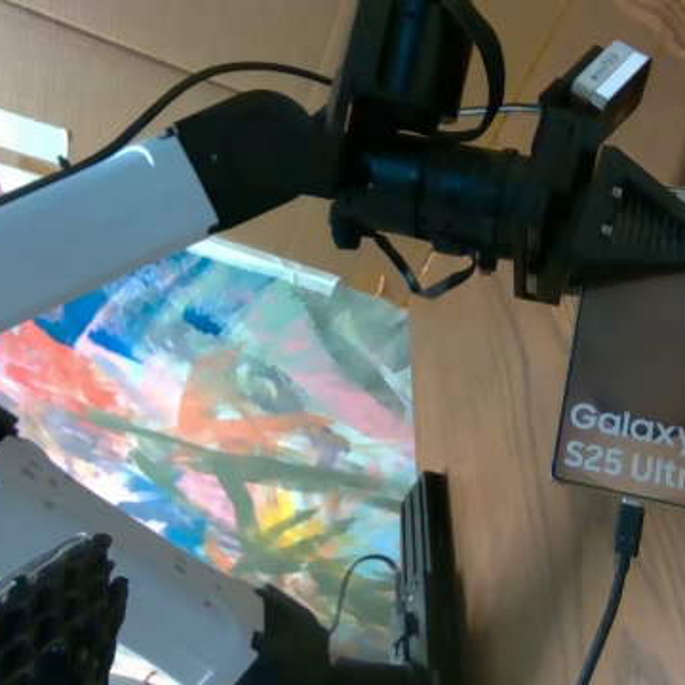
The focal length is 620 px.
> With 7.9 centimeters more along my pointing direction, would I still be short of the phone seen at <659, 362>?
Yes
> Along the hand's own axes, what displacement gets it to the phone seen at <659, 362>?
Shift 126 millimeters right, 62 millimeters down and 194 millimeters forward.
